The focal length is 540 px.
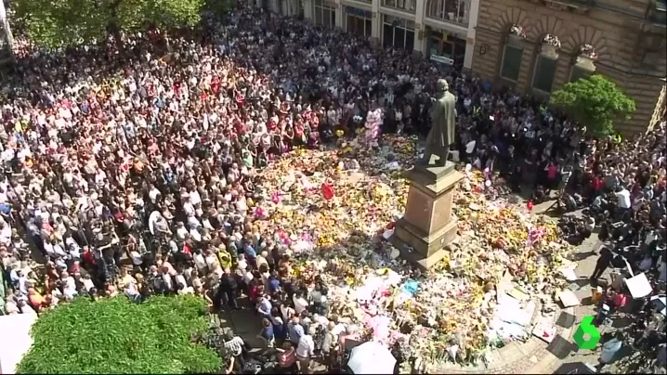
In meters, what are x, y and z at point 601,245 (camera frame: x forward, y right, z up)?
(16.19, 8.02, -1.74)

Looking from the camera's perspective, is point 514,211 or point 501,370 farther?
point 514,211

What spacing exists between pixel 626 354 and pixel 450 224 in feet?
17.1

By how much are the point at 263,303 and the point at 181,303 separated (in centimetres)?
214

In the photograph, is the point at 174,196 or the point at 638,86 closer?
the point at 174,196

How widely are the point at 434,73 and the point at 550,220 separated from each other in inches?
399

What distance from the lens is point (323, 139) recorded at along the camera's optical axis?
21562mm

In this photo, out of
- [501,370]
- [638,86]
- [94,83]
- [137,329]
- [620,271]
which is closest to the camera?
[137,329]

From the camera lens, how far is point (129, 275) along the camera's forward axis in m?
15.1

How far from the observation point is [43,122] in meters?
20.4

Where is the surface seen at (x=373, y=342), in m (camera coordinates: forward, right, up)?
(12.21, 0.91, -3.49)

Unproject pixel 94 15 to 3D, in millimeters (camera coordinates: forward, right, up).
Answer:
(25938, -11476, 8267)

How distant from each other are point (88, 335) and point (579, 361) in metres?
10.7

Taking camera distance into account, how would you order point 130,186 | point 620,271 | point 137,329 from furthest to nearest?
1. point 130,186
2. point 620,271
3. point 137,329

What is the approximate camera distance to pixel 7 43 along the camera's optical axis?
27672mm

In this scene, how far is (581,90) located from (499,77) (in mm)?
8004

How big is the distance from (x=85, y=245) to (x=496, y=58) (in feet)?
64.4

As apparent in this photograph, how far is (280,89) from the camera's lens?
23.4m

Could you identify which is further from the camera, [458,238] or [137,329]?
[458,238]

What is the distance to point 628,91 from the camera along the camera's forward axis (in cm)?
2112

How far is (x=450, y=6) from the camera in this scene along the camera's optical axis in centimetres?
2727

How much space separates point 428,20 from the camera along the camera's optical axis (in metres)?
28.5

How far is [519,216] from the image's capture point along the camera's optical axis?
1684cm
